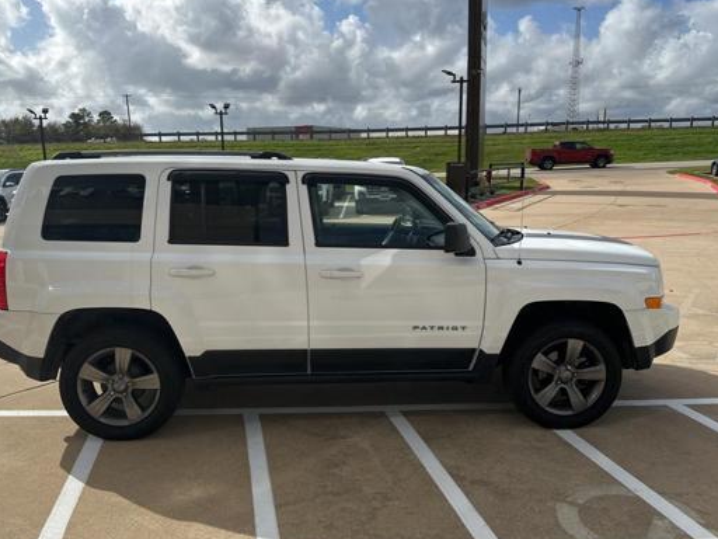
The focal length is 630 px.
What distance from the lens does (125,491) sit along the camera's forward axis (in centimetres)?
363

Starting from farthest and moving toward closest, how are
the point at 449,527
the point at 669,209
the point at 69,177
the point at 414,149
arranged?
1. the point at 414,149
2. the point at 669,209
3. the point at 69,177
4. the point at 449,527

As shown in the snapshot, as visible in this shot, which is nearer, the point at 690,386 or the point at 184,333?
the point at 184,333

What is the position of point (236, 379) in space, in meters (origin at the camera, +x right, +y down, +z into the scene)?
(-0.82, 0.73, 4.17)

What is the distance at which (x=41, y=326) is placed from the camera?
13.2ft

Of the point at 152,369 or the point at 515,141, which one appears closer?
the point at 152,369

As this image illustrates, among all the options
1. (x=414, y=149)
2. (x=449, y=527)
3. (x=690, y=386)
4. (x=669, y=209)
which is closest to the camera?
(x=449, y=527)

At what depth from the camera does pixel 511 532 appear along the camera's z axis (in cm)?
322

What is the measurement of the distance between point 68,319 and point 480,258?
2708mm

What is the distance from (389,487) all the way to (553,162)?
39.9 meters

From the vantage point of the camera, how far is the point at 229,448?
13.7ft

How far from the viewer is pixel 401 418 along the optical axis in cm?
464

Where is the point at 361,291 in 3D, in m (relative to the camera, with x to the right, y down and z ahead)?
(0.01, 0.14, 4.07)

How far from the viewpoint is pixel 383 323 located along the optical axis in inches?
162

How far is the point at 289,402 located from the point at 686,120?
67388 mm

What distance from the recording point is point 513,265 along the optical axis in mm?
4142

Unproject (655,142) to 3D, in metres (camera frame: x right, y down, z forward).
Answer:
(24.04, -10.28, 51.41)

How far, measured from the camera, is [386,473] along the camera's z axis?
3.81m

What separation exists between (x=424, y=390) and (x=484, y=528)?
6.58 ft

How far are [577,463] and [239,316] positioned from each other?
7.65 feet

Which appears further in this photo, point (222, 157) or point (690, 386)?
point (690, 386)

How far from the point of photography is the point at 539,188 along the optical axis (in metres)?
27.7

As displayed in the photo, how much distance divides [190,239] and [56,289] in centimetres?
90
